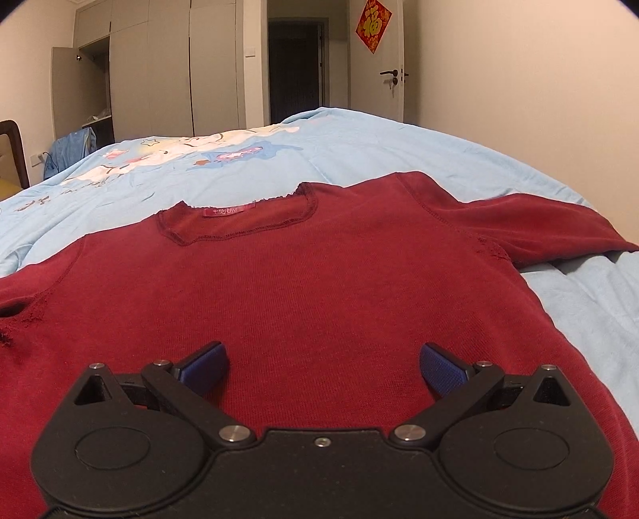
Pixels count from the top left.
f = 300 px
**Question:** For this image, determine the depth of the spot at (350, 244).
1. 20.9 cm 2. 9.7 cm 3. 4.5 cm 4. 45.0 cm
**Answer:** 1. 20.9 cm

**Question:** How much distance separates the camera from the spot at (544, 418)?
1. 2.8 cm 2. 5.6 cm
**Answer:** 2. 5.6 cm

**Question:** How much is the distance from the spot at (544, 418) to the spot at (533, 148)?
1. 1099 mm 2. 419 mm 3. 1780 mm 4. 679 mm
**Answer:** 3. 1780 mm

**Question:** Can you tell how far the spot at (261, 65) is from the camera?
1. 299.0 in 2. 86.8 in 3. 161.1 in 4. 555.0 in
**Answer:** 2. 86.8 in

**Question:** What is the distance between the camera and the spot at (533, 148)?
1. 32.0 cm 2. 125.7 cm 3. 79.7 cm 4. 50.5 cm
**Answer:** 2. 125.7 cm

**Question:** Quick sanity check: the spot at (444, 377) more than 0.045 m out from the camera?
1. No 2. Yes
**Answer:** 2. Yes

